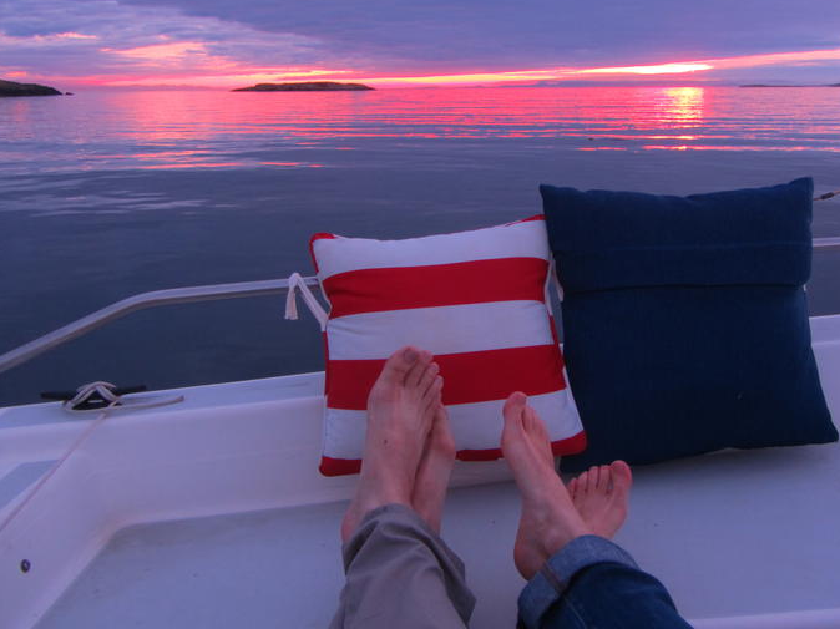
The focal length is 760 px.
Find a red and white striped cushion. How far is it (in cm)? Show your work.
Position in the image: (450, 324)
Edges: (330, 314), (560, 351)
Span in pixels = sqrt((560 - 330)^2 + (351 - 314)^2) = 233 px
Real span: about 37.1 cm
Depth = focal length * real span / span in pixels = 760 * 37.1 / 233 = 121.0 cm
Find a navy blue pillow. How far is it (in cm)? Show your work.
Position in the image: (686, 320)
Edges: (626, 193), (748, 445)
Span in pixels = sqrt((748 - 626)^2 + (445 - 193)^2) = 280 px
Real span: about 46.1 cm
Depth = focal length * real span / span in pixels = 760 * 46.1 / 280 = 125.1 cm
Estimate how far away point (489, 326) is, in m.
1.205
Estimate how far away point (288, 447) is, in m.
1.325
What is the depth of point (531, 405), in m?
1.194
